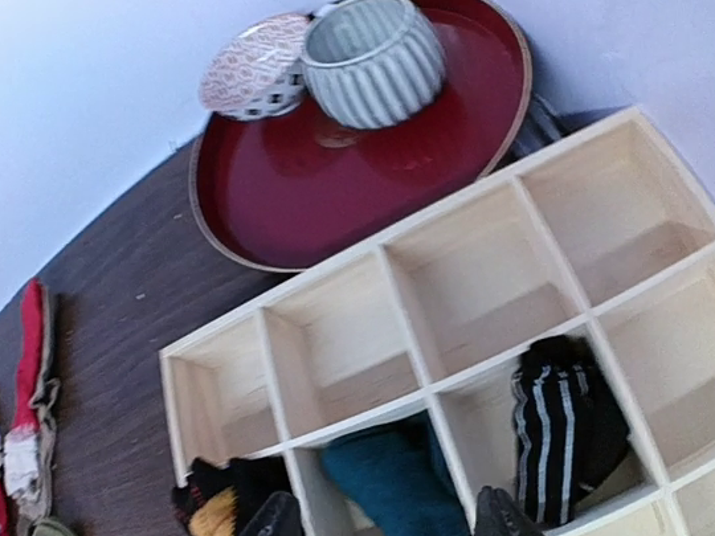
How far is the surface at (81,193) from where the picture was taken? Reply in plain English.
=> From where the picture was taken, the surface at (81,193) is about 48.9 cm away.
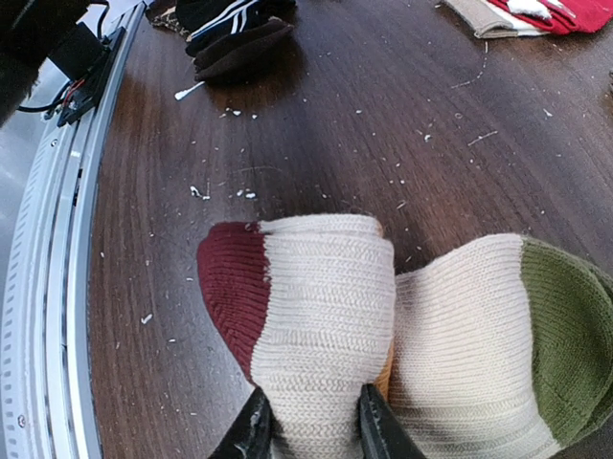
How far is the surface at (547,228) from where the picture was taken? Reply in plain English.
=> From where the picture was taken, the surface at (547,228) is about 11.0 cm away.
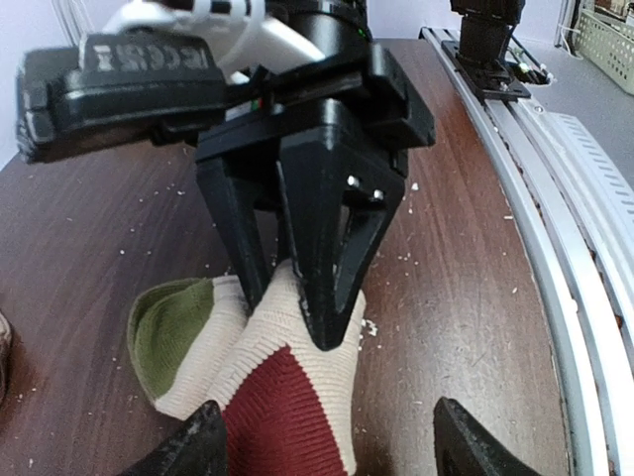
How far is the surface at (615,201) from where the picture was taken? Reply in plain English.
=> From where the picture was taken, the surface at (615,201) is about 19.6 cm away.
